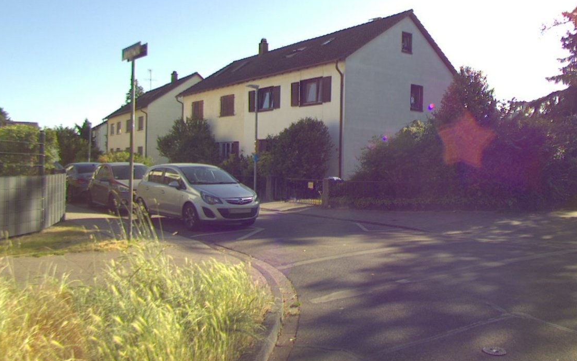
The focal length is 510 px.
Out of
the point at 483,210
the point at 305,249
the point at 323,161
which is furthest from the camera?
the point at 323,161

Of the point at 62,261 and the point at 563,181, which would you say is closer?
the point at 62,261

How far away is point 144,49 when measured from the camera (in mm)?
8741

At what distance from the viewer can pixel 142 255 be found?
7953mm

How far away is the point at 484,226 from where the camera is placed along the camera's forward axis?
1277 cm

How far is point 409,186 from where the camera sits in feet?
54.4

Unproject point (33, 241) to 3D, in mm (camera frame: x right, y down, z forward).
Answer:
(-4181, 960, 8923)

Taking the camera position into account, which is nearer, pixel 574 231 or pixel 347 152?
pixel 574 231

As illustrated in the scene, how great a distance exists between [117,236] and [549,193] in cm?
1417

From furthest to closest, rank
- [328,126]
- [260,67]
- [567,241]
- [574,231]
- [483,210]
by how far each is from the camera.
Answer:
[260,67] → [328,126] → [483,210] → [574,231] → [567,241]

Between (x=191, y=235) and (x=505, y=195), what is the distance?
1036cm

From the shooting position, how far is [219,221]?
1154 centimetres

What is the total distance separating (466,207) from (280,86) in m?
14.3

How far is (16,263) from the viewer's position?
23.5ft

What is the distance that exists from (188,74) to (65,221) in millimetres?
40585

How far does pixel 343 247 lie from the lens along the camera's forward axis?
9069 millimetres

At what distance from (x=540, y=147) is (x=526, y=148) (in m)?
0.71

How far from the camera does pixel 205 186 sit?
11855mm

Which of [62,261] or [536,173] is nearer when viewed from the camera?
[62,261]

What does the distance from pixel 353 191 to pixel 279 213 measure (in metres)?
3.12

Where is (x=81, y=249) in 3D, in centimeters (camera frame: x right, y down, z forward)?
(-318, 101, 829)

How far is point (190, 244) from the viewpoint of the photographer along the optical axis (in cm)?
942

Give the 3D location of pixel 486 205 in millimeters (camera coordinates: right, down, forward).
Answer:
(6329, 762, 15972)
